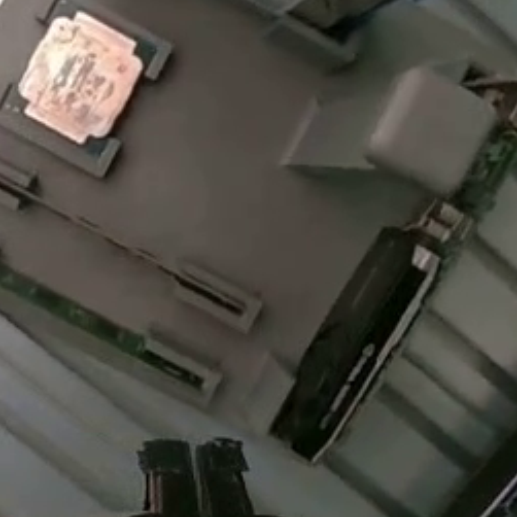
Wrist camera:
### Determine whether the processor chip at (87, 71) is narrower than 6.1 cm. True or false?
true

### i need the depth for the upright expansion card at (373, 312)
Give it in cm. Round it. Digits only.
30

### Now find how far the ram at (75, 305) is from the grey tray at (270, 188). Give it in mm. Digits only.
101

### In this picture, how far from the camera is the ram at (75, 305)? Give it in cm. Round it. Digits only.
35

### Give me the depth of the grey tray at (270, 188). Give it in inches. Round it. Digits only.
14

